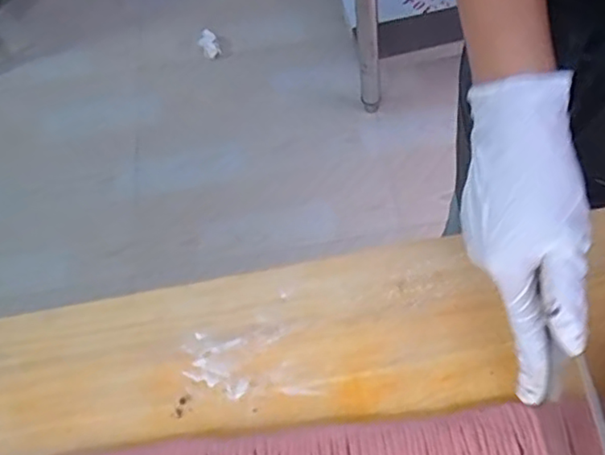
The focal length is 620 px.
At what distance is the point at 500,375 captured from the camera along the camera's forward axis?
411mm

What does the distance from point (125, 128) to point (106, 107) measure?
0.307 ft

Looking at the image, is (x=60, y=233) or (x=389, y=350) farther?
(x=60, y=233)

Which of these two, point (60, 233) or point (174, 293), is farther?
point (60, 233)

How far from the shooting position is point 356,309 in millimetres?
450

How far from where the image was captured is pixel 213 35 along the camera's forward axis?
1.719 meters

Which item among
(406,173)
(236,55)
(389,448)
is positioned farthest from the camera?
(236,55)

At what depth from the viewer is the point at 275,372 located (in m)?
0.439

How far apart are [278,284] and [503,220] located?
0.642 ft

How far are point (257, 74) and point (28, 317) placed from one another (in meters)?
1.296

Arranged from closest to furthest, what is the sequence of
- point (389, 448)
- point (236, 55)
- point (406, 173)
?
point (389, 448), point (406, 173), point (236, 55)

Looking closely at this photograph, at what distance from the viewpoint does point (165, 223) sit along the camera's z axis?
1476mm

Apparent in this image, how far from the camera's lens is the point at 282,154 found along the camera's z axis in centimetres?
155.2

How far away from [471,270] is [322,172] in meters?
1.068

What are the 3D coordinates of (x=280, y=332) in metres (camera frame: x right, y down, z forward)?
(-0.014, 0.073, 0.451)

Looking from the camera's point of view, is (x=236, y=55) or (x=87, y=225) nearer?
(x=87, y=225)

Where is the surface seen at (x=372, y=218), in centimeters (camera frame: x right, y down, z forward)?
(16.1, -2.1, 141.1)

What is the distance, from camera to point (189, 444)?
407mm

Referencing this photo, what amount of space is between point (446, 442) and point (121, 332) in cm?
24.1

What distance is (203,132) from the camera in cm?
160.2

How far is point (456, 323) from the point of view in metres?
0.433

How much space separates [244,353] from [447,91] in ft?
3.740

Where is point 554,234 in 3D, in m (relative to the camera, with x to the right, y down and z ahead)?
(0.129, 0.004, 0.309)
